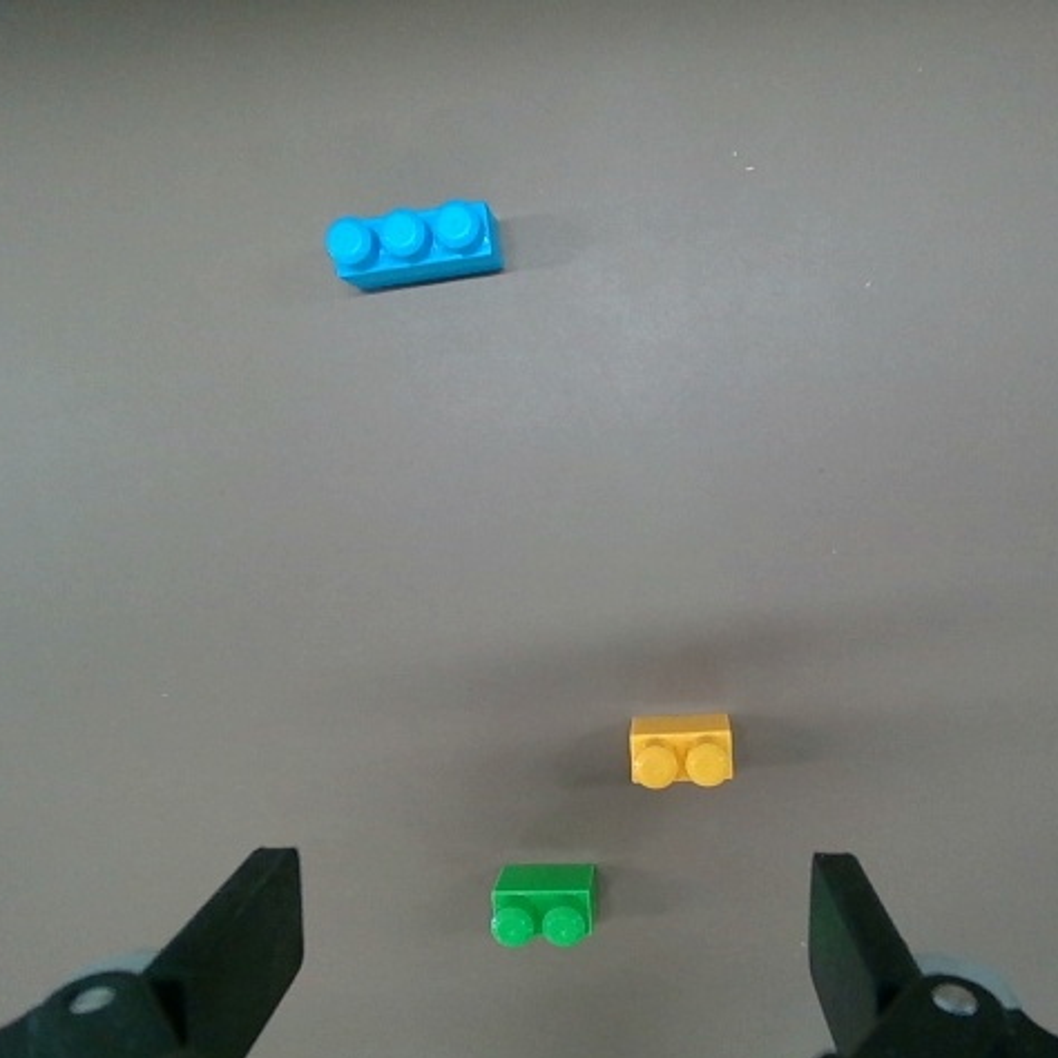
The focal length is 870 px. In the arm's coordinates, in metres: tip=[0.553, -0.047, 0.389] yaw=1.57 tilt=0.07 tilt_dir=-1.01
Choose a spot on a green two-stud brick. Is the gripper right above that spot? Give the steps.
Green two-stud brick: pixel (545, 905)
Going straight down, the gripper lands at: (637, 563)
Offset right in the picture ~ -0.058 m
Offset up in the picture ~ -0.208 m
Picture right, in the arm's axes = (cos(yaw), sin(yaw)) = (cos(1.57), sin(1.57)) = (0.001, 1.000)
Picture up, in the arm's axes = (-sin(yaw), cos(yaw)) = (-1.000, 0.001)
Move = offset right * picture right + offset up * picture up = -0.058 * (0.001, 1.000) + (-0.208) * (-1.000, 0.001) = (0.208, -0.058) m
New position = tip + move = (0.553, -0.047) + (0.208, -0.058) = (0.761, -0.105) m
Length of the move = sqrt(0.208**2 + (-0.058)**2) = 0.216 m
Lined up (within 0.02 m)? 0.216 >= 0.02, so no
